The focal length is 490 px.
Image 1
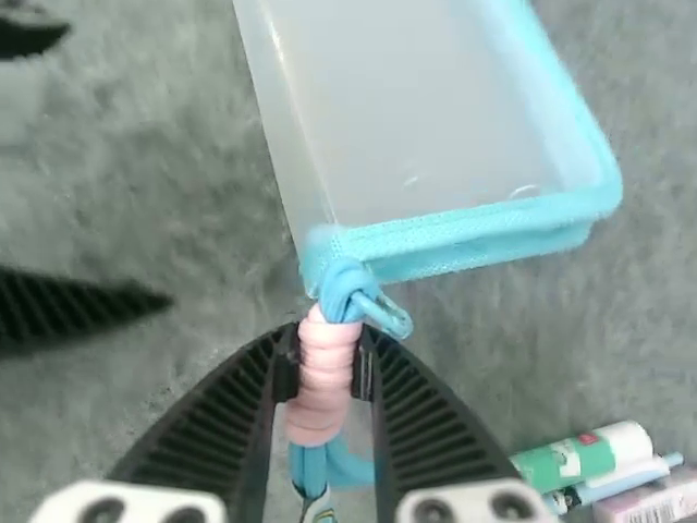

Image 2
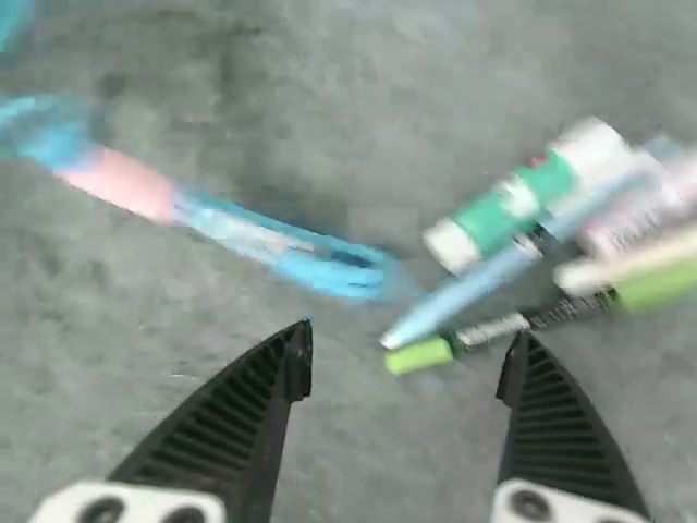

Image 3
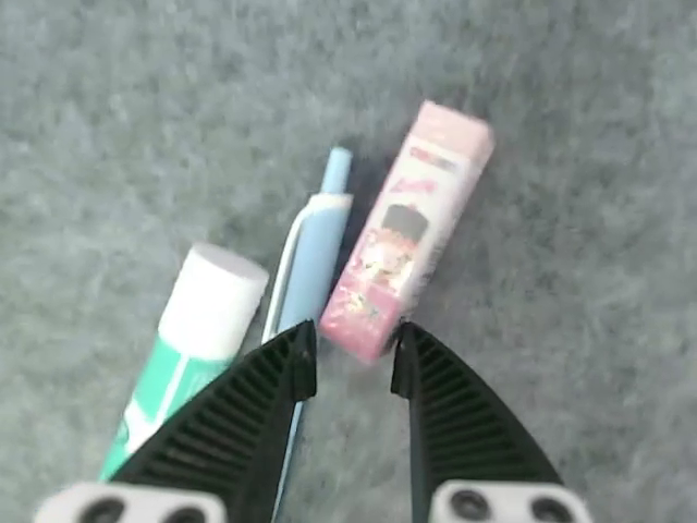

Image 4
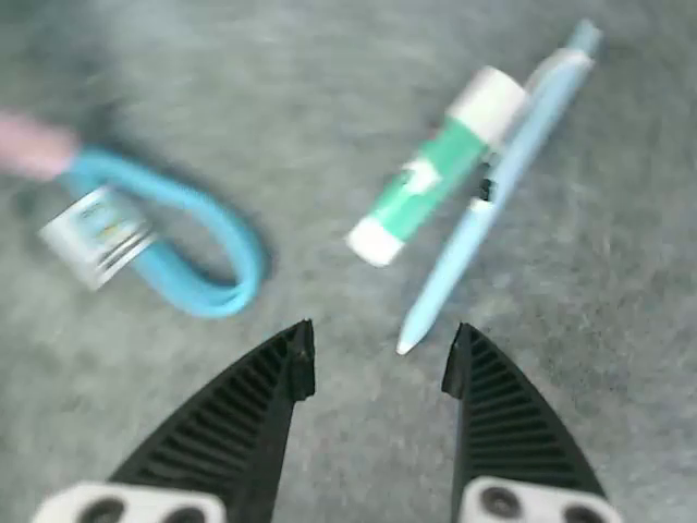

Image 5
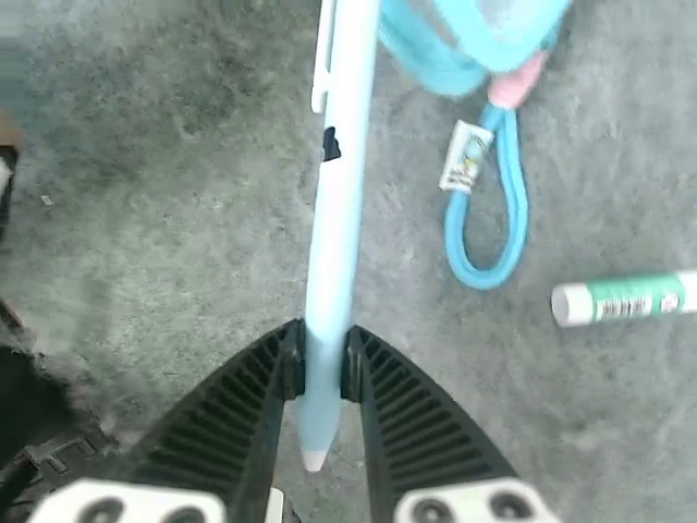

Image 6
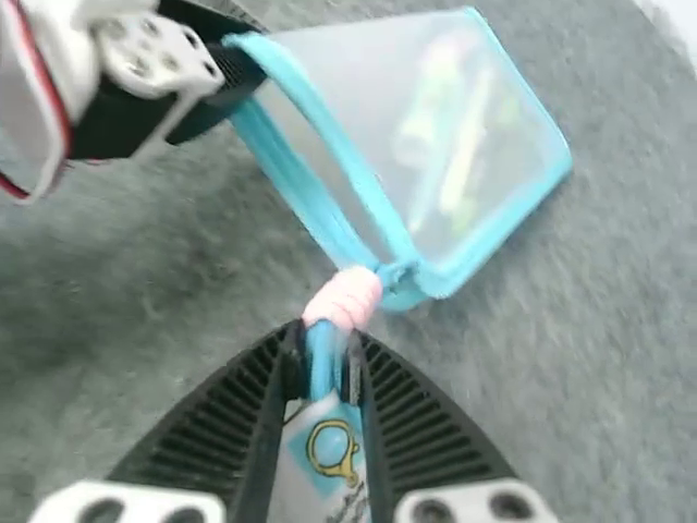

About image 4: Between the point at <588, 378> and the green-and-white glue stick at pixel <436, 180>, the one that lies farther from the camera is the point at <588, 378>.
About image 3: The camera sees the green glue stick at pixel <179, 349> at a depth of 123mm.
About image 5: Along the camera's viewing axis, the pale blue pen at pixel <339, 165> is 126mm out.
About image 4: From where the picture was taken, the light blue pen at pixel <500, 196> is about 208mm away.
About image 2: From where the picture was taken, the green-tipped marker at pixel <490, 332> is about 211mm away.
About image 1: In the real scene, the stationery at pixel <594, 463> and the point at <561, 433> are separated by 20mm, point to point.
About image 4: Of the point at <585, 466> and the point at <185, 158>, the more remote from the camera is the point at <185, 158>.
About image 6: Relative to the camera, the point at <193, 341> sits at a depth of 234mm.
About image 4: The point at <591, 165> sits 208mm from the camera.
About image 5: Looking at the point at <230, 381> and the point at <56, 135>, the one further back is the point at <56, 135>.
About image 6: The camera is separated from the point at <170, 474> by 79mm.
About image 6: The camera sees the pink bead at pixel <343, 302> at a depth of 145mm.
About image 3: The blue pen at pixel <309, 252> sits 130mm from the camera.
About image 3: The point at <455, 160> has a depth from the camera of 116mm.
